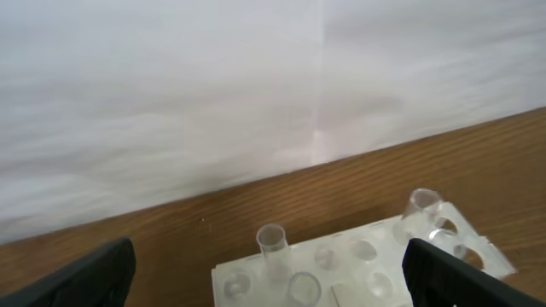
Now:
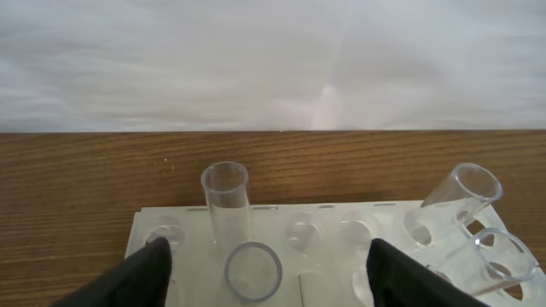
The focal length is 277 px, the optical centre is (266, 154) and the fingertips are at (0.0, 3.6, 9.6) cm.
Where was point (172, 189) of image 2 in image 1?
[216, 243]
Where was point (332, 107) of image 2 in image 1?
[323, 145]
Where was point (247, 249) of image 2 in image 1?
[296, 277]
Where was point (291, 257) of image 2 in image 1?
[323, 276]
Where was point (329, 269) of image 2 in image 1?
[350, 278]
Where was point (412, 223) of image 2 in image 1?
[398, 232]
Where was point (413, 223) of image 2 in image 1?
[399, 232]
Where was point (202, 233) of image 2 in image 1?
[260, 273]
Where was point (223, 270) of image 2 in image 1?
[284, 297]
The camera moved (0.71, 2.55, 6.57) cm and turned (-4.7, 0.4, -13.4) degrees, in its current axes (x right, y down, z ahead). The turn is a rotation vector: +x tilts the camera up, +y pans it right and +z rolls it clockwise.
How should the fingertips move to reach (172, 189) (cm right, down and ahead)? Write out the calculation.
Match in image 1: (216, 243)
Lens distortion: small
Corrected for the turn = (216, 243) rotated by (4.7, -0.4, 13.4) degrees = (199, 205)
Disparity in x = 199 - 172 = 27 px
Pixels from centre = 199 - 266 = -67 px
Depth = (focal length * move right - pixels from centre * move ahead) / disparity = (277 * 0.71 - (-67) * 6.57) / 27 = (196.67 - (-440.19)) / 27 = 636.86 / 27 = 23.6 cm
Right of the camera = (x - centre x) * depth / focal length = (172 - 266) * 23.6 / 277 = -8.0 cm
Down from the camera = (y - centre y) * depth / focal length = (189 - 154) * 23.6 / 277 = 3.0 cm
From the fingertips = (right, down, depth) - fingertips = (-8.0, 3.0, 23.6) - (0.0, 3.6, 9.6) = (-8.0, -0.6, 14.0) cm
If I closed now, would that point be between the fingertips? no
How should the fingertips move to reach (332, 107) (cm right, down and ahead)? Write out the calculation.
Match in image 1: (323, 145)
Lens distortion: small
Corrected for the turn = (323, 145) rotated by (4.7, -0.4, 13.4) degrees = (324, 136)
Disparity in y = 136 - 107 = 29 px
Pixels from centre = 136 - 154 = -18 px
Depth = (focal length * move down - pixels from centre * move ahead) / disparity = (277 * 2.55 - (-18) * 6.57) / 29 = (706.35 - (-118.26)) / 29 = 824.61 / 29 = 28.4 cm
Right of the camera = (x - centre x) * depth / focal length = (332 - 266) * 28.4 / 277 = 6.8 cm
Down from the camera = (y - centre y) * depth / focal length = (107 - 154) * 28.4 / 277 = -4.8 cm
From the fingertips = (right, down, depth) - fingertips = (6.8, -4.8, 28.4) - (0.0, 3.6, 9.6) = (6.8, -8.4, 18.8) cm
If I closed now, would that point be between the fingertips? no
